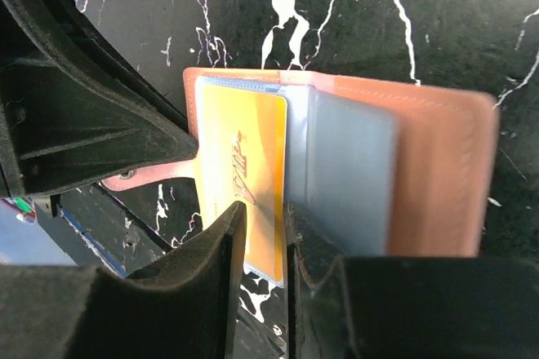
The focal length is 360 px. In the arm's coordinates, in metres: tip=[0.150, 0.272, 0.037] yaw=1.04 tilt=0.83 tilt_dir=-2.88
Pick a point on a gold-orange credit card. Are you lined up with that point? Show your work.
Gold-orange credit card: at (244, 155)
Spot straight below the gripper: (275, 201)
Error right in the image ≈ -0.018 m
Error up in the image ≈ 0.019 m
Image right, in the arm's axes = (cos(yaw), sin(yaw)) = (cos(1.04), sin(1.04)) = (0.506, 0.862)
Image up, in the arm's axes = (-sin(yaw), cos(yaw)) = (-0.862, 0.506)
Move = error right × image right + error up × image up = -0.018 × (0.506, 0.862) + 0.019 × (-0.862, 0.506) = (-0.025, -0.006) m
Target = tip + move = (0.150, 0.272) + (-0.025, -0.006) = (0.125, 0.266) m
Length of the move = √((-0.025)² + (-0.006)²) = 0.026 m
Lined up (within 0.02 m)? 0.026 ≥ 0.02, so no
